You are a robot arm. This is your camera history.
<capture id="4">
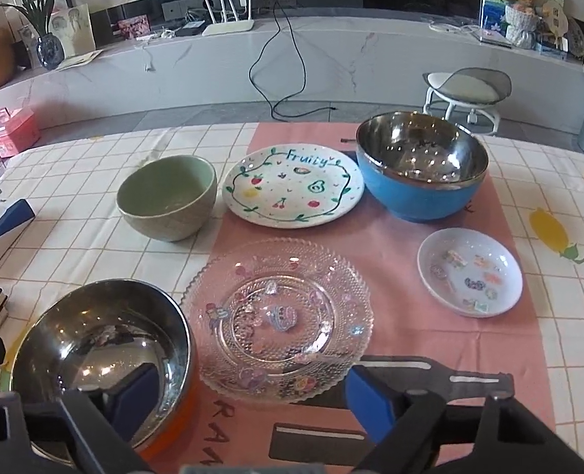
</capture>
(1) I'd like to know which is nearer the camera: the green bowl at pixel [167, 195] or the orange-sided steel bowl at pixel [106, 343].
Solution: The orange-sided steel bowl.
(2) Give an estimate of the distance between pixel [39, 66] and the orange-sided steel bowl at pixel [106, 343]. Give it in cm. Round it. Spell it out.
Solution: One hundred ninety-eight centimetres.
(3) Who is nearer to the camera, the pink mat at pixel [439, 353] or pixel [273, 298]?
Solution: The pink mat at pixel [439, 353].
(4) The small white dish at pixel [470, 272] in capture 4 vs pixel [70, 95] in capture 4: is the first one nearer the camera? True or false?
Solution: True.
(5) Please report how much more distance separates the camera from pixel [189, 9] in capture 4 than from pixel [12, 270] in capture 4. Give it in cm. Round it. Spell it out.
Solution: One hundred seven centimetres.
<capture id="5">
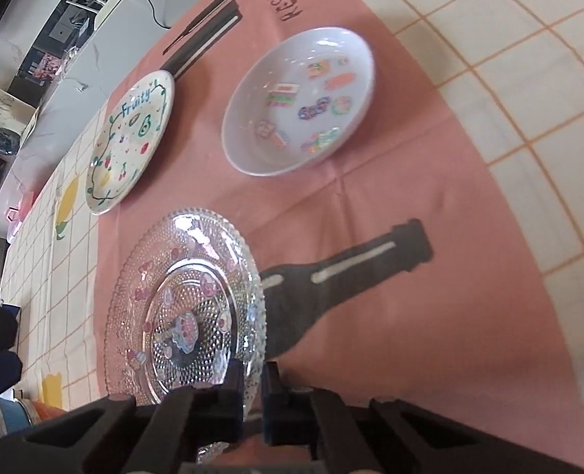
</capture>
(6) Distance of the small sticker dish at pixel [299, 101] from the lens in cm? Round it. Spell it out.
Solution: Twenty centimetres.
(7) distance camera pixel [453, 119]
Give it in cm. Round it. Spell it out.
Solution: Fifteen centimetres.
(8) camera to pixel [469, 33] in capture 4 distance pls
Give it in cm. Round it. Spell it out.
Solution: One hundred twenty-five centimetres.
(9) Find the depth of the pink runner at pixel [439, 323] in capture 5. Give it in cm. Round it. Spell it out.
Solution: Thirteen centimetres.
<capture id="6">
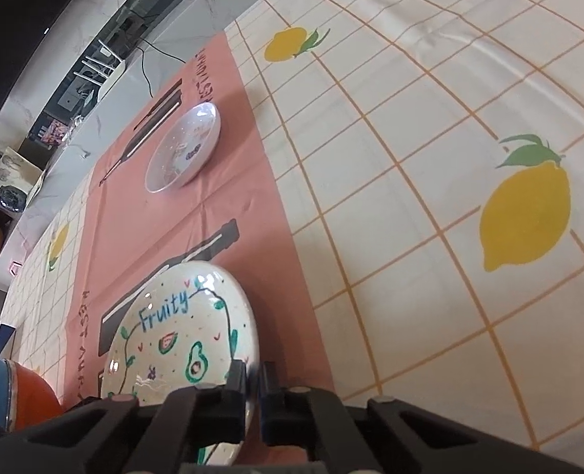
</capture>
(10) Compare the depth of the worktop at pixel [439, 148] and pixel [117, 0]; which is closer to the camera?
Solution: The worktop at pixel [439, 148].
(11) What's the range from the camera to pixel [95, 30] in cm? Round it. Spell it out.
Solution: One hundred thirty-four centimetres.
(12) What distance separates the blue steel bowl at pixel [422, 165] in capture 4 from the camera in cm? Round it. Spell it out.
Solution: Thirty-five centimetres.
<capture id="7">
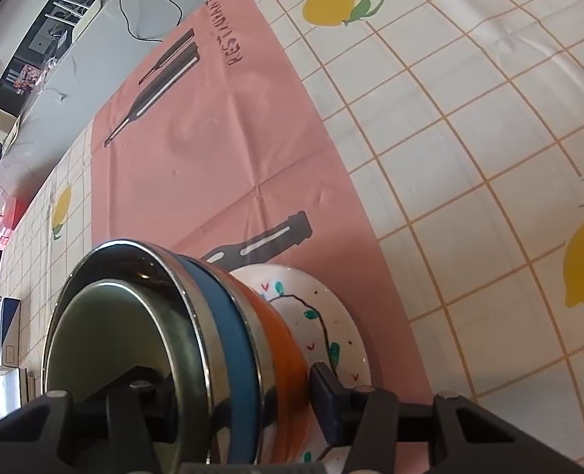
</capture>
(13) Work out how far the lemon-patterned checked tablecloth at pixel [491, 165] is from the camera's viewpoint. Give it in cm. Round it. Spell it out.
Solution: Nineteen centimetres.
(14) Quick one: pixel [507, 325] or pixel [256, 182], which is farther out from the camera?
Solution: Pixel [256, 182].
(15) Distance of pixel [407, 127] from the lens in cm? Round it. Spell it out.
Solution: Twenty-two centimetres.
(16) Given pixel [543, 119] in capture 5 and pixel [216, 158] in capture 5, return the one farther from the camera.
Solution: Pixel [216, 158] in capture 5.
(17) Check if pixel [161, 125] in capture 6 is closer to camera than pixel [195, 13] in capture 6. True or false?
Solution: True.
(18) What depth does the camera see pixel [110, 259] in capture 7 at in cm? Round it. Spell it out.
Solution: Fifteen centimetres.
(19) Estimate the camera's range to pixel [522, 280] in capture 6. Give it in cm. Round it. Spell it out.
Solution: Thirteen centimetres.
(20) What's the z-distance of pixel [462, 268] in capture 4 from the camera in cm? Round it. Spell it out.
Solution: Thirty centimetres.
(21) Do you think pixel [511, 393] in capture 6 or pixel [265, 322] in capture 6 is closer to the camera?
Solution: Pixel [511, 393] in capture 6.
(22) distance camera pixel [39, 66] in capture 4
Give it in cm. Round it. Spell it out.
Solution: One hundred fifty-two centimetres.
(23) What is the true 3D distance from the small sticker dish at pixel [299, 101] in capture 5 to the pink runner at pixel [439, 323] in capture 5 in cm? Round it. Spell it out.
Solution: Fourteen centimetres.
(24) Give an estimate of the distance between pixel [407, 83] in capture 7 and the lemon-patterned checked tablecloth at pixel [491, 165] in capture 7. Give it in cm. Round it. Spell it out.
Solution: Eight centimetres.
